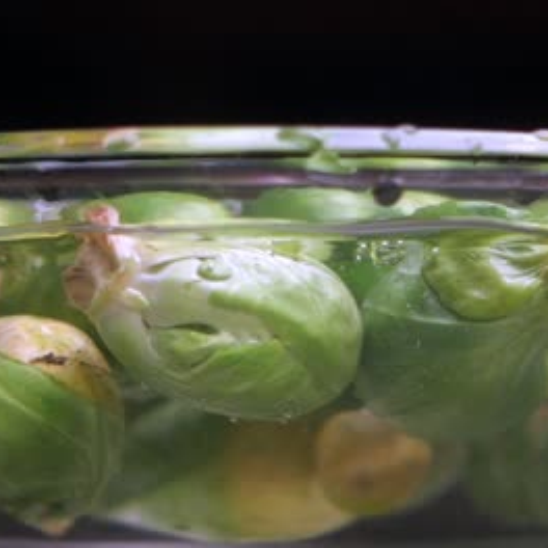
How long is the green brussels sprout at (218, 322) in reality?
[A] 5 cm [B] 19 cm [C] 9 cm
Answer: A
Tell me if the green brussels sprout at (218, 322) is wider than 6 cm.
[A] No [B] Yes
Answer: A
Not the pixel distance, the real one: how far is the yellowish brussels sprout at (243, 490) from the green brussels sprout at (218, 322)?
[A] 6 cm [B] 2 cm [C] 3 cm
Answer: C
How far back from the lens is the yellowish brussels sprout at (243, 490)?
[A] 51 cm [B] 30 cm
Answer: B
